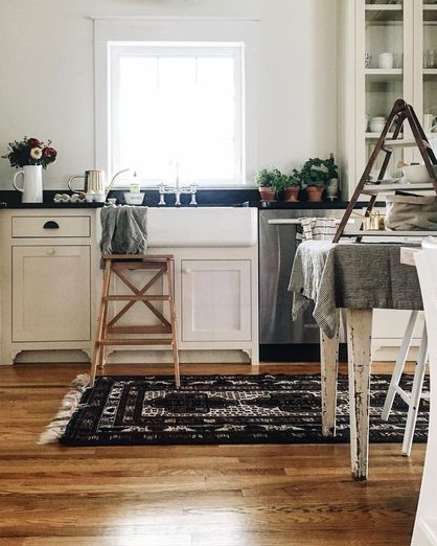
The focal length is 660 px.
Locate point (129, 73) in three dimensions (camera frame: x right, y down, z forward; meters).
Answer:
(-0.61, -1.35, 4.41)

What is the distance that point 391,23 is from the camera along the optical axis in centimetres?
408

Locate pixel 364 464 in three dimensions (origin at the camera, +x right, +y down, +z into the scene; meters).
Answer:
(0.45, 0.59, 2.06)

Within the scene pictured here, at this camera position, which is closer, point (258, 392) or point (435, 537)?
point (435, 537)

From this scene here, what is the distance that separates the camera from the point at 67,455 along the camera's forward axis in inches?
89.9

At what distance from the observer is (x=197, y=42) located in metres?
4.29

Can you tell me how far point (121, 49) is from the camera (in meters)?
4.35

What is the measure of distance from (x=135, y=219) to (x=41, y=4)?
1.68 metres

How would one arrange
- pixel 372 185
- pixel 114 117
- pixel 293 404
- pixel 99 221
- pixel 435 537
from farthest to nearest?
1. pixel 114 117
2. pixel 99 221
3. pixel 293 404
4. pixel 372 185
5. pixel 435 537

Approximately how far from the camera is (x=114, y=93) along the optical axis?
4.39 metres

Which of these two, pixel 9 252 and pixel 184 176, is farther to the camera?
pixel 184 176

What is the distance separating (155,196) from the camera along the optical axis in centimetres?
433

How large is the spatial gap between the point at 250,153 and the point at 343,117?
638mm

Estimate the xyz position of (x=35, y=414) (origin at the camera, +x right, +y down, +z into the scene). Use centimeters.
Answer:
(-77, 60, 277)

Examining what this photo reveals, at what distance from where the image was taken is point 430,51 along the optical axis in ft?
13.5

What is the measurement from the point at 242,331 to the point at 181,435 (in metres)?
1.36

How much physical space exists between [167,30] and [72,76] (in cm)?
69

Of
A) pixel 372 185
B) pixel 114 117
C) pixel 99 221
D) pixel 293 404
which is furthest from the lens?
pixel 114 117

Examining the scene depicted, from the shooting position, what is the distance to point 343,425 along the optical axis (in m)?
2.62

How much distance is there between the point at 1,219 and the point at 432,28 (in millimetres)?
2881

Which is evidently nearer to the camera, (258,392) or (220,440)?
(220,440)

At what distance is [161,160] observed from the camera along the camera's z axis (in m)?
4.47

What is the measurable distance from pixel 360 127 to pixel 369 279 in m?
2.36
